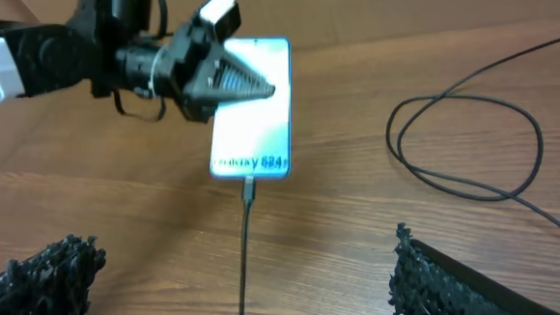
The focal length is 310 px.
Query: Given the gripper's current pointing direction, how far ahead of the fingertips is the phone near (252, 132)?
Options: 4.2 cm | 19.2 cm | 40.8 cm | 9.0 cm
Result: 19.2 cm
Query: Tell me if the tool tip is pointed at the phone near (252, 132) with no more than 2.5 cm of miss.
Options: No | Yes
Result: No
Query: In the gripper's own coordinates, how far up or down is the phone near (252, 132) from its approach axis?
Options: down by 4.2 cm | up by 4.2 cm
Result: down by 4.2 cm
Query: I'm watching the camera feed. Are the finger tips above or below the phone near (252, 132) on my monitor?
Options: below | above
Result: below
